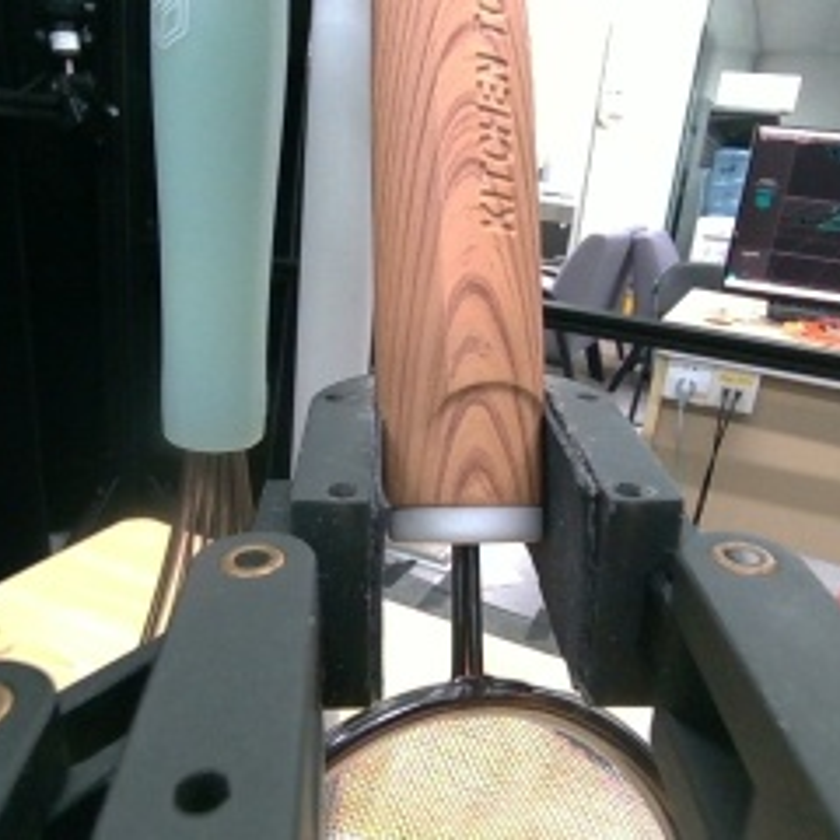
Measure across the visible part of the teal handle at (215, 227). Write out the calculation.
Physical size ≈ 2.1 cm
Endpoints: (159, 227), (271, 227)
Apparent size = 271 − 159 = 112 px
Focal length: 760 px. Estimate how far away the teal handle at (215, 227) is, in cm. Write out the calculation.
Distance from the camera = focal length × physical size ÷ apparent size = 760 × 2.1 ÷ 112 = 14.2 cm
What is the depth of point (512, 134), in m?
0.107
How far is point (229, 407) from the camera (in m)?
0.157
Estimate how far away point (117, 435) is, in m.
1.522
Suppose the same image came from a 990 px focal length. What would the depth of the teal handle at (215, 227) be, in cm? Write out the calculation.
Distance from the camera = focal length × physical size ÷ apparent size = 990 × 2.1 ÷ 112 = 18.6 cm
